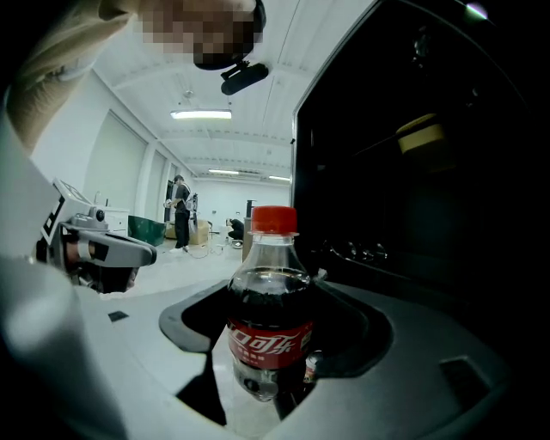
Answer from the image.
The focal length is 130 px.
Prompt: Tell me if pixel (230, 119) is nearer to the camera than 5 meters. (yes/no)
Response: yes

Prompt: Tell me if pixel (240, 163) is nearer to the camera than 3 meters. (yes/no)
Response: no

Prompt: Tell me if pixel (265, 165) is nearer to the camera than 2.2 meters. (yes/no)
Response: no

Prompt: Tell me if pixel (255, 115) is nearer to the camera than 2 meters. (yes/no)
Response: no

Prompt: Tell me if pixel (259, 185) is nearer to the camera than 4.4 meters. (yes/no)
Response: no

